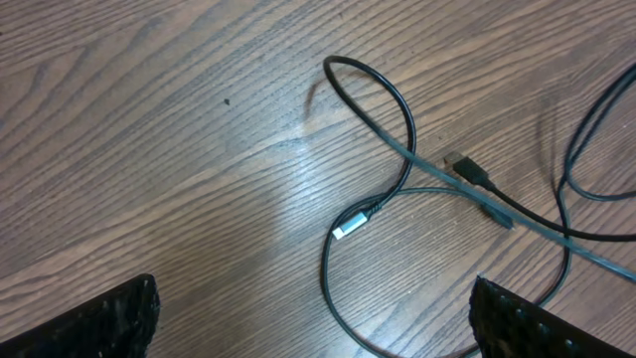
**Question:** Along the line the hand is pointing, how far ahead of the fingertips does the thin pin plug at [359, 219] lie?
**Answer:** That'd be 0.144 meters.

**Question:** hand lined up w/ the thin pin plug at [359, 219] to within 0.03 meters?
**Answer:** no

